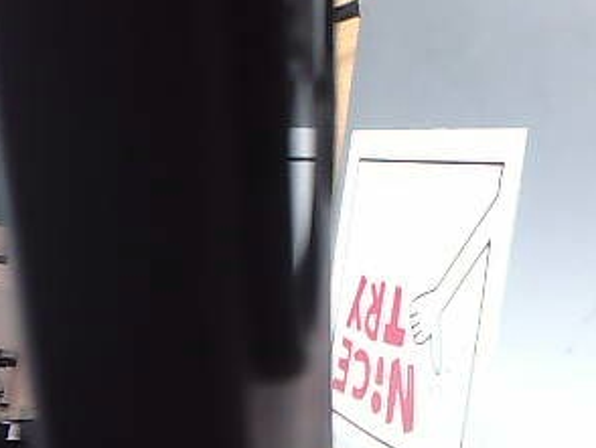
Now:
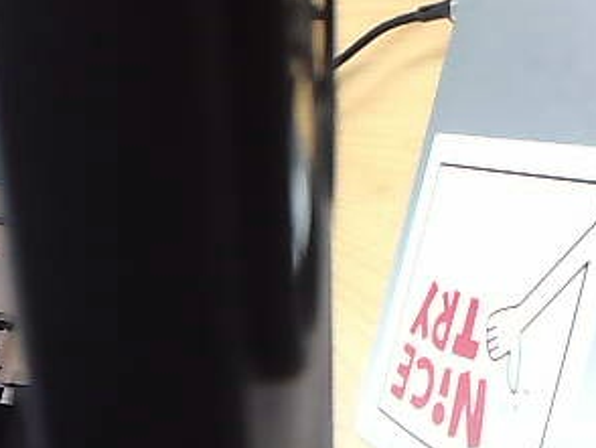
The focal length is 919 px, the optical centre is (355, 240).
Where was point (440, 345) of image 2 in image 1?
[373, 336]
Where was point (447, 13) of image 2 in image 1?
[356, 11]
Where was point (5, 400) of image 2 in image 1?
[12, 436]
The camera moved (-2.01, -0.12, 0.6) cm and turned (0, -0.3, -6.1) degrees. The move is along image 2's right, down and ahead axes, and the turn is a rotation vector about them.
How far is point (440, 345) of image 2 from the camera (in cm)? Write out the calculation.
Match in image 1: (373, 336)
Lens distortion: small
Corrected for the turn = (373, 336) rotated by (0, 0.3, 6.1) degrees = (368, 338)
Disparity in x = 368 - 440 = -72 px
Pixels from centre = 368 - 355 = 13 px
Depth = (focal length × move right - pixels from centre × move ahead) / disparity = (919 × (-2.01) - 13 × 0.6) / (-72) = (-1847.19 - 7.8) / (-72) = -1854.99 / (-72) = 25.8 cm
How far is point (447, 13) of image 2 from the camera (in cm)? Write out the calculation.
Match in image 1: (356, 11)
Lens distortion: small
Corrected for the turn = (356, 11) rotated by (0, 0.3, 6.1) degrees = (385, 13)
Disparity in x = 385 - 447 = -62 px
Pixels from centre = 385 - 355 = 30 px
Depth = (focal length × move right - pixels from centre × move ahead) / disparity = (919 × (-2.01) - 30 × 0.6) / (-62) = (-1847.19 - 18) / (-62) = -1865.19 / (-62) = 30.1 cm
